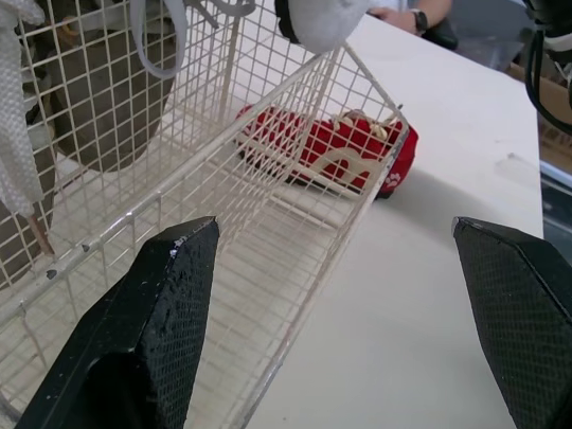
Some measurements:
* **the spot at [510, 327] z-depth:** 3 inches.
* **farthest of the spot at [198, 256] and the spot at [238, 267]:** The spot at [238, 267].
* **the spot at [386, 144] depth from viewpoint:** 14 inches.
* **depth of the spot at [291, 138]:** 13 inches.
